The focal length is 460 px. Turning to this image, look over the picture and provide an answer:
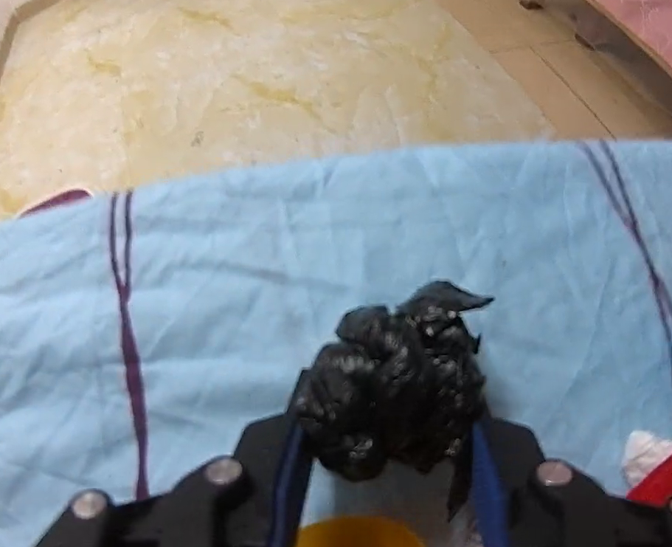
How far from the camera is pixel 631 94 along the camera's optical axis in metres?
1.288

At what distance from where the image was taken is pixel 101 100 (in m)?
1.294

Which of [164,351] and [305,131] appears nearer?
[164,351]

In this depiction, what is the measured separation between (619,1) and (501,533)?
1644mm

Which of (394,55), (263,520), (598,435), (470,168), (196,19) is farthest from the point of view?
(196,19)

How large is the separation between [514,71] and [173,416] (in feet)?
4.962

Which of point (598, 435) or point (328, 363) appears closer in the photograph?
point (328, 363)

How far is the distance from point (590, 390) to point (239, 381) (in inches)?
4.60

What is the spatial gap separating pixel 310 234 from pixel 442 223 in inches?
1.88

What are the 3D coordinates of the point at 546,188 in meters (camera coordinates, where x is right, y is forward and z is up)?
(0.085, 0.169, 0.035)

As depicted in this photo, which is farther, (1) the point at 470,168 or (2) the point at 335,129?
(2) the point at 335,129

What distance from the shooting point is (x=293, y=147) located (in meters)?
1.166

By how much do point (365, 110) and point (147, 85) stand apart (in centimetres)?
72.5

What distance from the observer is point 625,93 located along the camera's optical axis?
1289 millimetres

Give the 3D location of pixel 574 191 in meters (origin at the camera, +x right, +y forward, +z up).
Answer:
(0.098, 0.169, 0.035)

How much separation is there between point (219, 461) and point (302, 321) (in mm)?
70

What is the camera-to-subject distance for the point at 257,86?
127.8 centimetres

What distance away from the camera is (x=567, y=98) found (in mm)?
1261

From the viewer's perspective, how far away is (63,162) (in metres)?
1.179

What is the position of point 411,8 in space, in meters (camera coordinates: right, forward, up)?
(0.257, 1.473, 0.988)

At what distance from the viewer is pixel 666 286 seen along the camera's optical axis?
15.0cm

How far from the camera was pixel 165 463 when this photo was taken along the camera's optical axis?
4.97 inches

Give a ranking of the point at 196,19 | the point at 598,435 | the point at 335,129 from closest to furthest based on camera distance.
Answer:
the point at 598,435 → the point at 335,129 → the point at 196,19
